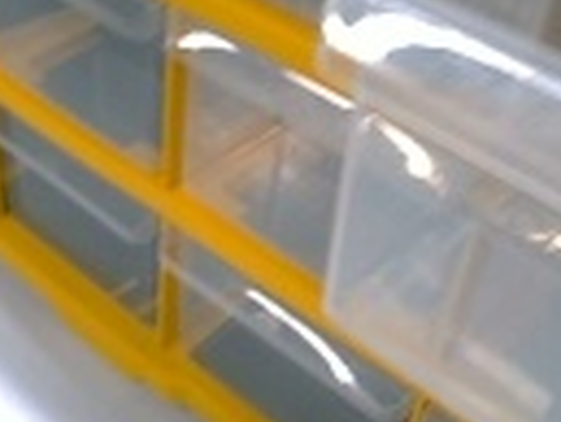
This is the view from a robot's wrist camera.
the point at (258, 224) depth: 0.342 m
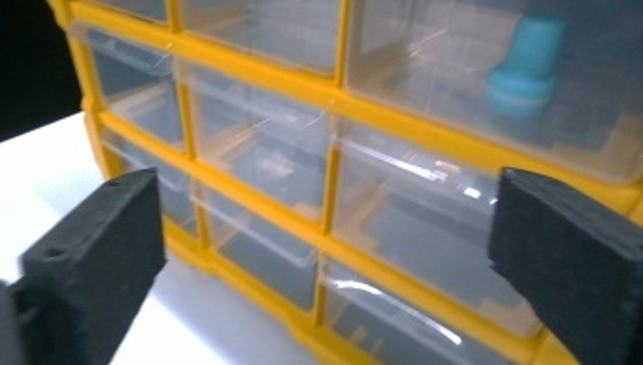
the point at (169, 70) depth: 0.257 m
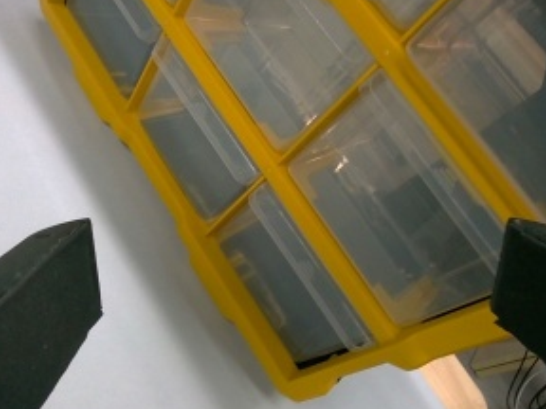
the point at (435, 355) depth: 0.212 m
